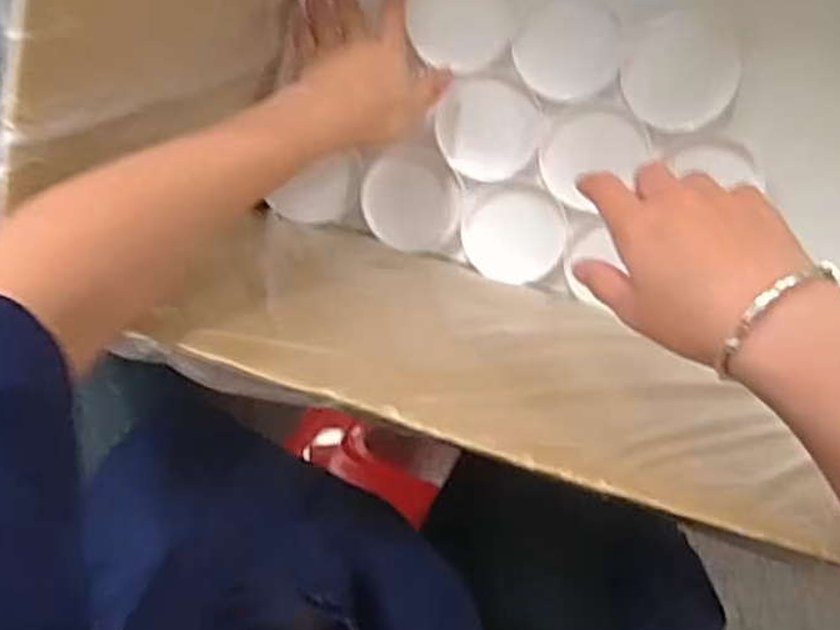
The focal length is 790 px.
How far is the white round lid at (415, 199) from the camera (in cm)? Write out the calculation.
Endpoints: (410, 144), (411, 253)
Real size: about 8.2 cm
Apparent size = sqrt((411 - 410)^2 + (253 - 144)^2) = 109 px
Distance from the camera = focal length * real size / apparent size = 790 * 8.2 / 109 = 59.4 cm
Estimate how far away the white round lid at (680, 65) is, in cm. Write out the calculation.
Endpoints: (681, 10), (681, 134)
Real size: about 8.6 cm
Apparent size = 134 - 10 = 124 px
Distance from the camera = focal length * real size / apparent size = 790 * 8.6 / 124 = 54.8 cm
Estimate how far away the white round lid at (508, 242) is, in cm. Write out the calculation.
Endpoints: (460, 235), (570, 235)
Real size: about 8.2 cm
Apparent size = 570 - 460 = 110 px
Distance from the camera = focal length * real size / apparent size = 790 * 8.2 / 110 = 58.9 cm
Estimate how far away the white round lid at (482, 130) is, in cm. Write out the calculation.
Endpoints: (432, 124), (544, 124)
Real size: about 8.2 cm
Apparent size = 544 - 432 = 112 px
Distance from the camera = focal length * real size / apparent size = 790 * 8.2 / 112 = 57.8 cm
